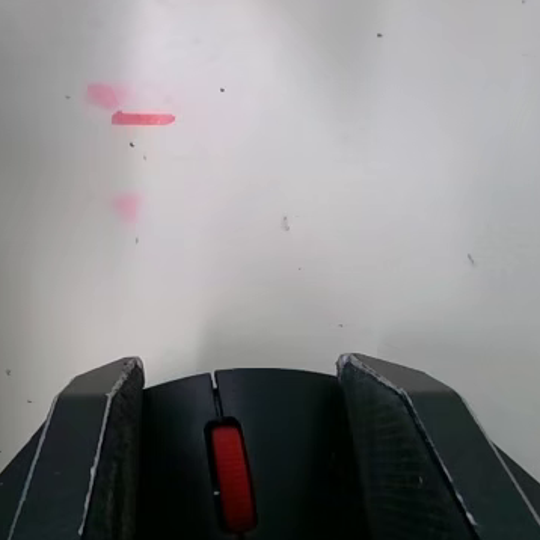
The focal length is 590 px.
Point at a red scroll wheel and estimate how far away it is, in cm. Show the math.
Location: (230, 480)
Edge pixels: (224, 425), (241, 532)
Apparent size = sqrt((241 - 224)**2 + (532 - 425)**2) = 108 px
Real size ~ 1.6 cm
Distance from the camera = focal length * real size / apparent size = 590 * 1.6 / 108 = 8.7 cm
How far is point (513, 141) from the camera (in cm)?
12.8
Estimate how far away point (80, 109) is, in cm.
13.2
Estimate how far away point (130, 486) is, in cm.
8.5
